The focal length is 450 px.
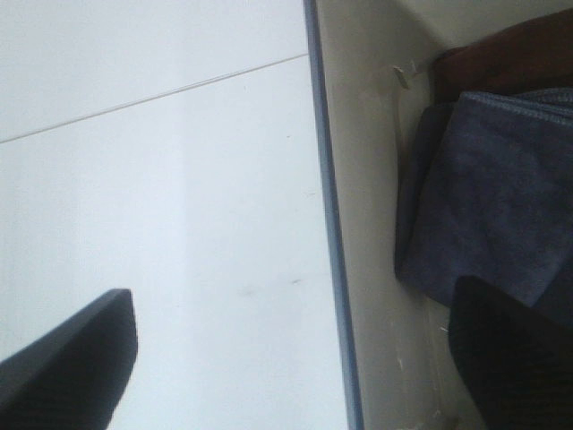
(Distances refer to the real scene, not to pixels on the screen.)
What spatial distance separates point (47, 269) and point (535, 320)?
1.972 ft

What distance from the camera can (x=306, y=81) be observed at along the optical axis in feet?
1.539

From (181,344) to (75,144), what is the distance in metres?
0.298

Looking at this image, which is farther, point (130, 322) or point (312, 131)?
point (312, 131)

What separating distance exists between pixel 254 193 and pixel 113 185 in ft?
0.642

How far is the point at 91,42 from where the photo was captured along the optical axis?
0.604m

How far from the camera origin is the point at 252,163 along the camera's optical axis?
1.573 feet

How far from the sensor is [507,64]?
368mm

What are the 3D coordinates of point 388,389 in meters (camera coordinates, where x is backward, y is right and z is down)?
(-0.246, 0.055, 0.103)

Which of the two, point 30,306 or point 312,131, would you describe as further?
point 30,306

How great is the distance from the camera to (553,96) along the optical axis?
1.163ft

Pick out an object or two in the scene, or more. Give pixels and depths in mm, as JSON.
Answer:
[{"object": "folded dark blue-grey towel", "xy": [483, 198], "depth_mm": 348}]

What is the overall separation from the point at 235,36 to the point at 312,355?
354 mm

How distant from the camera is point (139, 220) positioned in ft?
1.734

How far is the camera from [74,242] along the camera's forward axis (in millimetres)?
562

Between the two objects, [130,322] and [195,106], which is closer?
[130,322]

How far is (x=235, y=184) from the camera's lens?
1.589 ft

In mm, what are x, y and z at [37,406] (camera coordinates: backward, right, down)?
(-76, -42, 35)
